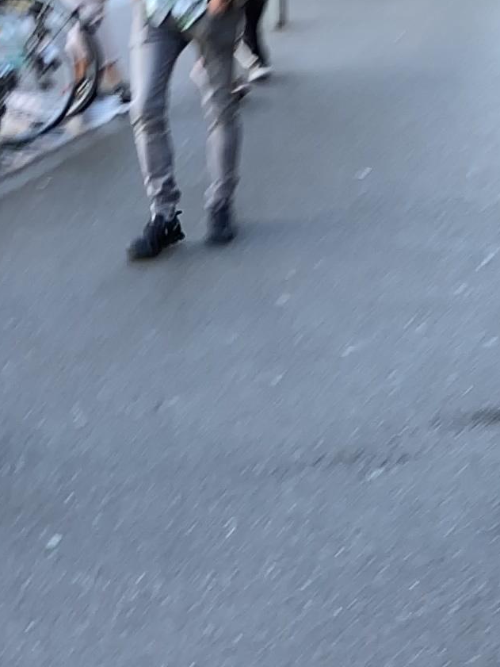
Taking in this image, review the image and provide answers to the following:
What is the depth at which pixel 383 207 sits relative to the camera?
479 cm

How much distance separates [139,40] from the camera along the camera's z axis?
4.28 meters

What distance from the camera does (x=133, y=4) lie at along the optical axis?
4253 mm

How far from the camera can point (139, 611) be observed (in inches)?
94.2

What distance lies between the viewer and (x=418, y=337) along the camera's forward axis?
355cm

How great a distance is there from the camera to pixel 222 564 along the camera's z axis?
8.28 ft

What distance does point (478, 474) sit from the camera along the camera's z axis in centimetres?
280

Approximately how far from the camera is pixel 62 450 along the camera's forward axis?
9.80 ft

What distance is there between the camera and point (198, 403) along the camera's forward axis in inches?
126
